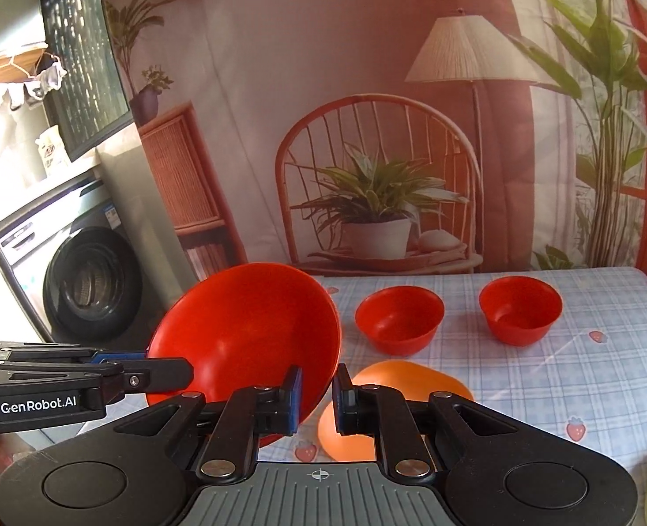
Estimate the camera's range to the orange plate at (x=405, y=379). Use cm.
It's 35.7 centimetres away.
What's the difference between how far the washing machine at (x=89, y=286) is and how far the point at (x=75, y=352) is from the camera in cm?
Around 109.7 centimetres, I think.
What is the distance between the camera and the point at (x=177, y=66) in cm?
Close to 57.9 centimetres.
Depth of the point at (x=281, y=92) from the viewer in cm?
Close to 57.4 centimetres.
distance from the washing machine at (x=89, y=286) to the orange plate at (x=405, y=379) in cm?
Straight line: 147.6 centimetres.
